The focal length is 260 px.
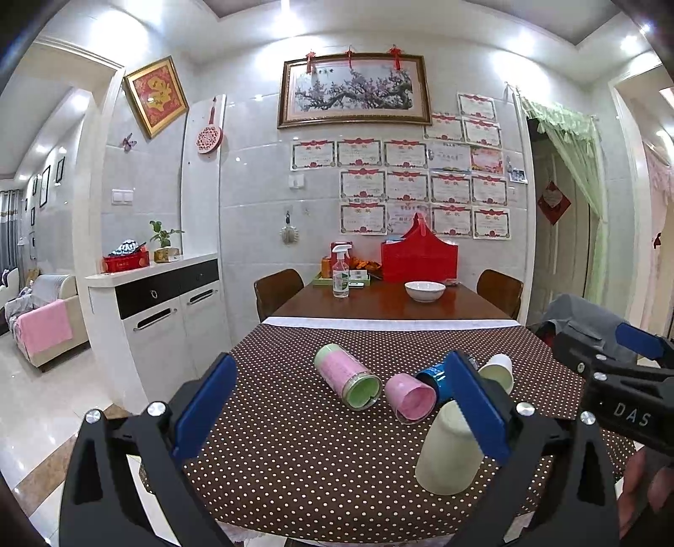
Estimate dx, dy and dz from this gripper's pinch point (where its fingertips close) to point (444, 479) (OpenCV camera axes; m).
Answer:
(0.116, 0.182, 0.073)

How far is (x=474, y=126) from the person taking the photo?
4.211 feet

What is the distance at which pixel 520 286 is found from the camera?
0.94m

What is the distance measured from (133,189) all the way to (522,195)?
248.5cm

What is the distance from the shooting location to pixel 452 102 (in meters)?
1.27

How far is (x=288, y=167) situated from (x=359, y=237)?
64.2 cm

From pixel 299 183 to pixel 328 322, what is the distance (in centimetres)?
106.1

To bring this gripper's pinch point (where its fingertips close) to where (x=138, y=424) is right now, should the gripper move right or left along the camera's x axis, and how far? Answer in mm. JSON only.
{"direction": "left", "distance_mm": 61}

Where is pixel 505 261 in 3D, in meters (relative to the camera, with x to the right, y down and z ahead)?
(1.096, -0.132, 1.443)

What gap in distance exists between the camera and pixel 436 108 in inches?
51.12

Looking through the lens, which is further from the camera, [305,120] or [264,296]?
[305,120]

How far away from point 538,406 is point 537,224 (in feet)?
8.24

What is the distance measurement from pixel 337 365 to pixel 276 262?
4.302 ft

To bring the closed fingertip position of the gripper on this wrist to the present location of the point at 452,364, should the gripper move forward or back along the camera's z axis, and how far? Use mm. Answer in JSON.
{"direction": "back", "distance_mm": 26}

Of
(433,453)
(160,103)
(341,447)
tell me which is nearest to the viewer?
(433,453)

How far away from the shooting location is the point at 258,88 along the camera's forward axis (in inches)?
55.23

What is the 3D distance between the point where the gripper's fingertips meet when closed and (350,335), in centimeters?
58.2

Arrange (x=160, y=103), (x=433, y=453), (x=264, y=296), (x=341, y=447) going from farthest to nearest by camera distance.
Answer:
(x=160, y=103), (x=264, y=296), (x=341, y=447), (x=433, y=453)

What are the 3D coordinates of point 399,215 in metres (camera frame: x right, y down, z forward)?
(0.364, -0.394, 1.486)

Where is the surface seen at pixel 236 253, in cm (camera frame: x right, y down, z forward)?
(-69.8, -18.9, 167.1)

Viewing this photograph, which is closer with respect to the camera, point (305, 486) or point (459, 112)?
point (305, 486)

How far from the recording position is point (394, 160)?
142.0cm

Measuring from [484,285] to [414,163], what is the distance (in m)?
0.83

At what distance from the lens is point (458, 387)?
0.311 ft

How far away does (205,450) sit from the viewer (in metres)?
0.27

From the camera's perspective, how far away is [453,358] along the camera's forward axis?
10.4 cm

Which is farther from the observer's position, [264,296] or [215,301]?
[215,301]
